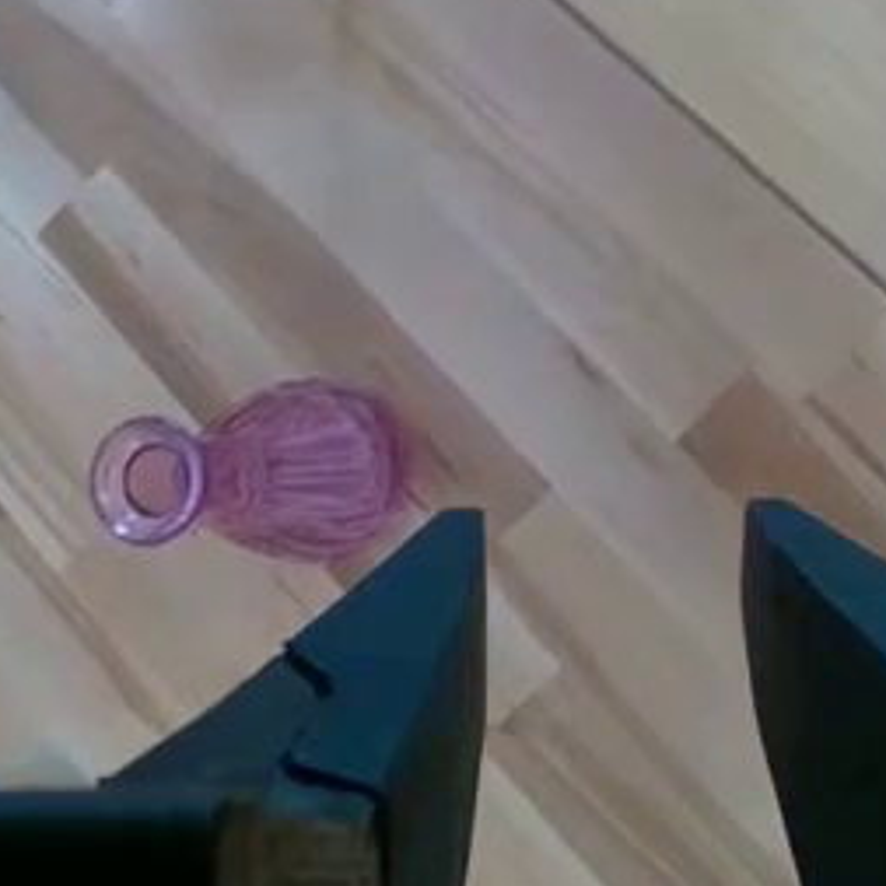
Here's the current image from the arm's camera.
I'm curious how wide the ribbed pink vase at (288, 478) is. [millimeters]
47 millimetres

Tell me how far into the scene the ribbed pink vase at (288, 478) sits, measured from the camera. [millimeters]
361 millimetres

